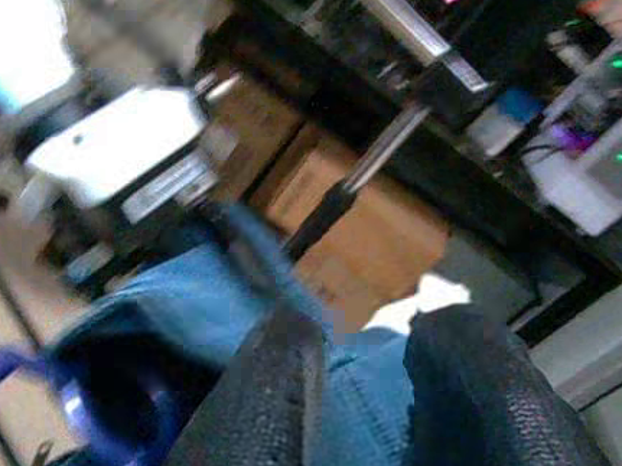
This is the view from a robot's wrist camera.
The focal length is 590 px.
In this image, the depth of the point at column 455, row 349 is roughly 8 centimetres.
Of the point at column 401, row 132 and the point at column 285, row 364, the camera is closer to the point at column 285, row 364.
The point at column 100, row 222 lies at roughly 21 centimetres from the camera.
